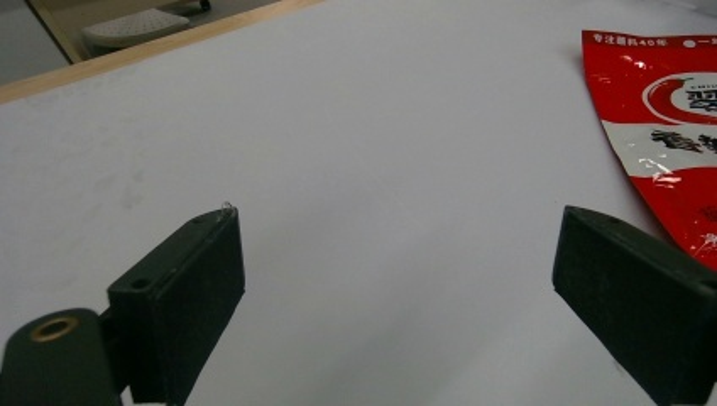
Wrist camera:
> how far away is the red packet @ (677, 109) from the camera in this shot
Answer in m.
about 0.248 m
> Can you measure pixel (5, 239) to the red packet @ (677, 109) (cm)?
about 43.0 cm
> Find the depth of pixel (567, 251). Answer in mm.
about 91 mm
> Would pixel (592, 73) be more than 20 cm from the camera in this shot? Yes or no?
yes
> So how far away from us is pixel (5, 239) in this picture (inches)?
about 8.3 in
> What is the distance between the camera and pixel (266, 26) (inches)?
about 14.8 in
